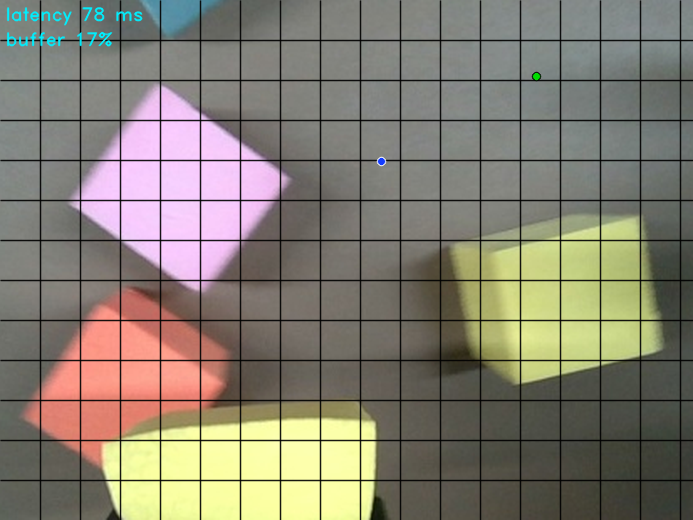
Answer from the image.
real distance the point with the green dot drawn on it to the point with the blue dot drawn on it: 8.6 cm
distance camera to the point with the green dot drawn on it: 33.3 cm
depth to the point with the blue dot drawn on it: 32.7 cm
